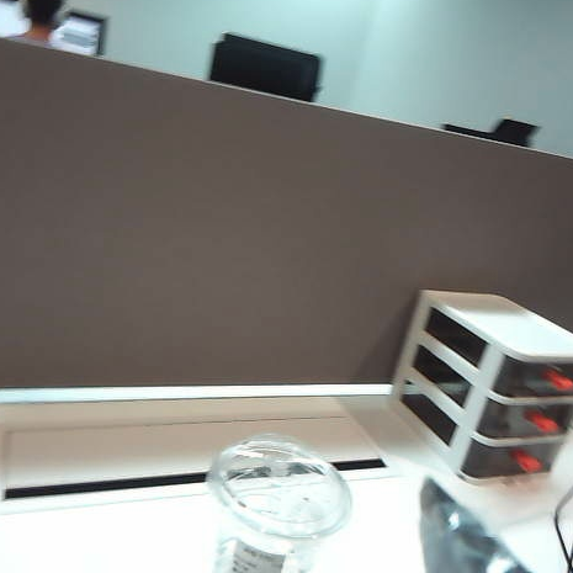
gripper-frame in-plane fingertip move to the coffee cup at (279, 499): 2.5 centimetres to the right, then 21.4 centimetres down
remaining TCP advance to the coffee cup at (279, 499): 17.8 centimetres
